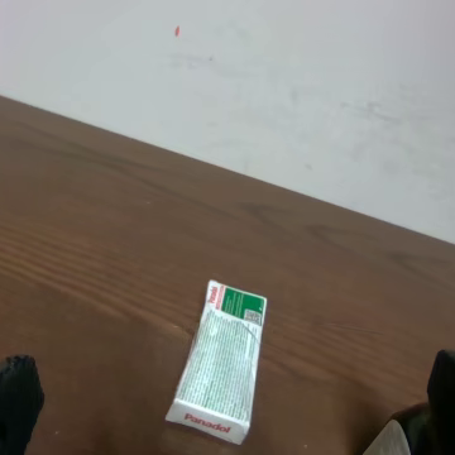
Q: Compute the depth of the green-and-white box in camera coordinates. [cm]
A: 25.1 cm
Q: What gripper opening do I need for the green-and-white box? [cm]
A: 4.6 cm
